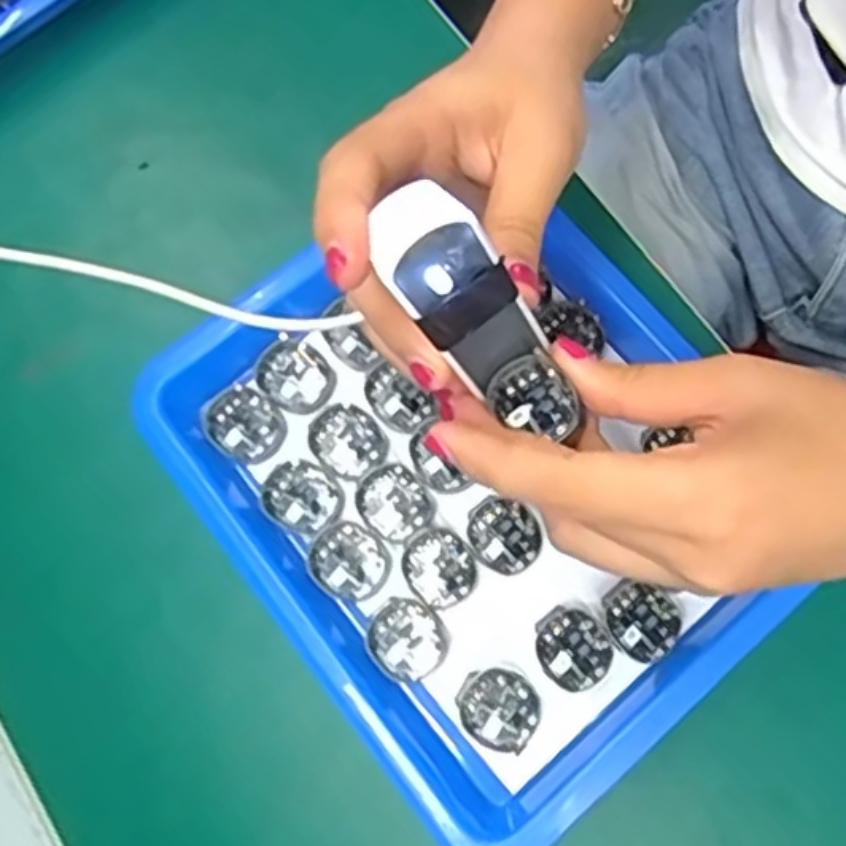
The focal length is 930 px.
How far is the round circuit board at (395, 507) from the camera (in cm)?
34.5
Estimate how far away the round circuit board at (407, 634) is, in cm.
32.9
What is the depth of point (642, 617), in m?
0.330
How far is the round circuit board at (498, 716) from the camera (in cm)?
32.3
